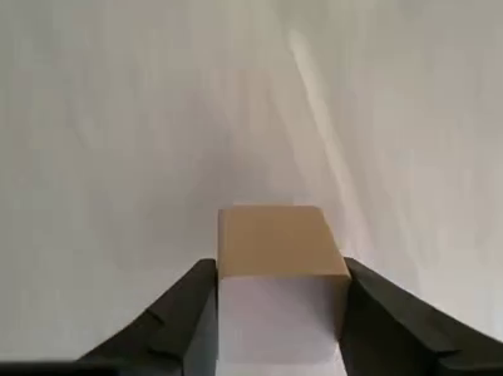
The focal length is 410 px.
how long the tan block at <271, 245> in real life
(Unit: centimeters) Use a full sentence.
From one end to the other, the tan block at <271, 245> is roughly 4.1 cm.

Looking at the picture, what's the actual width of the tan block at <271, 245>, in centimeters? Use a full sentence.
A grasp on the tan block at <271, 245> requires a jaw opening of about 2.9 cm.

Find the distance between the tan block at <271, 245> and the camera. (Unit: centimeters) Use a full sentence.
Measured from the camera, the tan block at <271, 245> is 9.9 cm away.

